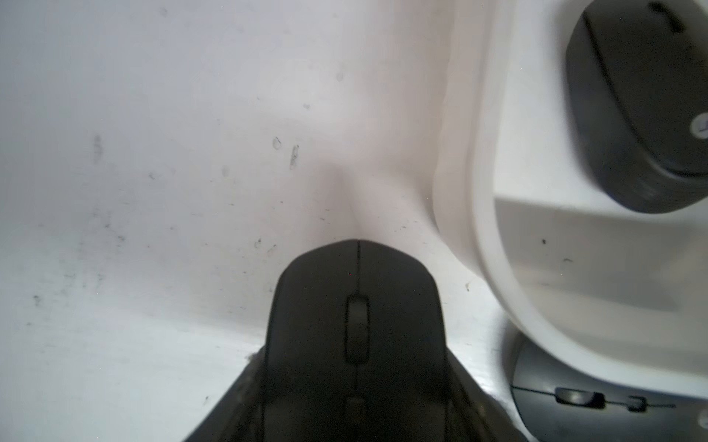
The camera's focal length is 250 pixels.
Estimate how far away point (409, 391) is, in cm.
7.0
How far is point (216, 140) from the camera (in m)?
0.126
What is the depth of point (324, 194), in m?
0.126
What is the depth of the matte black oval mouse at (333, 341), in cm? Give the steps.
Physical size ~ 5.4 cm
Endpoints: (266, 341), (444, 341)
Apparent size = 444 - 266 = 178 px
Depth = focal length * physical size / apparent size = 250 * 5.4 / 178 = 7.6 cm
